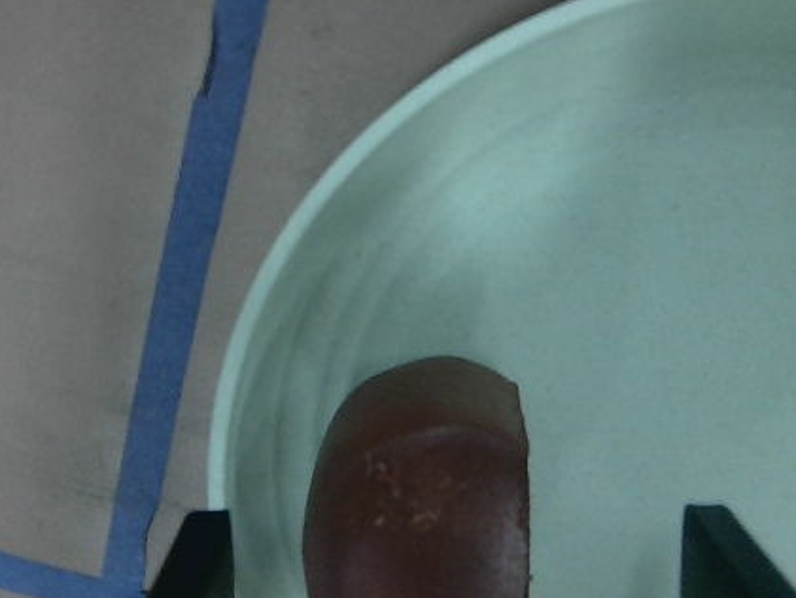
To center the bun located at (418, 517) on the tool axis, the gripper moves 0.7 cm left and 1.1 cm up.
Measured from the camera, the bun located at (418, 517) is 14.5 cm away.
